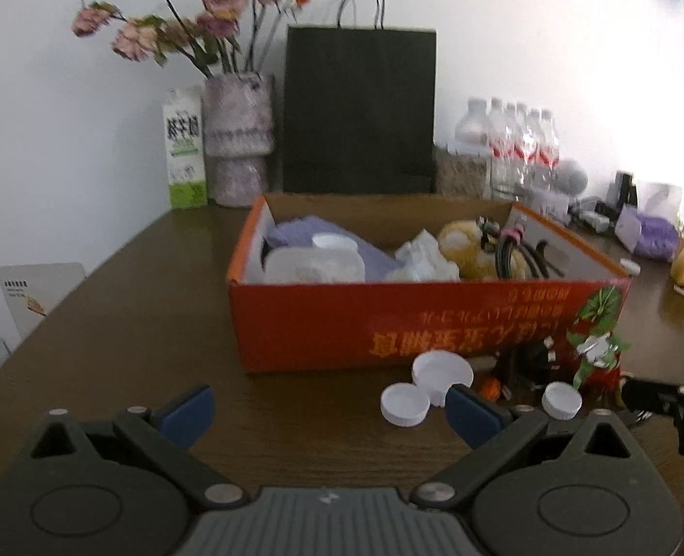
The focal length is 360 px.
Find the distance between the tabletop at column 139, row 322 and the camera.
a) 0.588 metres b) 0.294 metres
b) 0.294 metres
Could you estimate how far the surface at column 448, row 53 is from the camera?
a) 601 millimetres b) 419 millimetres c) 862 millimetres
a) 601 millimetres
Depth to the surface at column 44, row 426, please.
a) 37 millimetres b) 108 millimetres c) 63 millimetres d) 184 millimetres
c) 63 millimetres
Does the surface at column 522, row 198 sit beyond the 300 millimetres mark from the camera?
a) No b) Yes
b) Yes
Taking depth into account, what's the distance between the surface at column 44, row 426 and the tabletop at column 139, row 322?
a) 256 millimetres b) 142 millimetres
a) 256 millimetres
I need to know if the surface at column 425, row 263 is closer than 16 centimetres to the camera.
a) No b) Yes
a) No
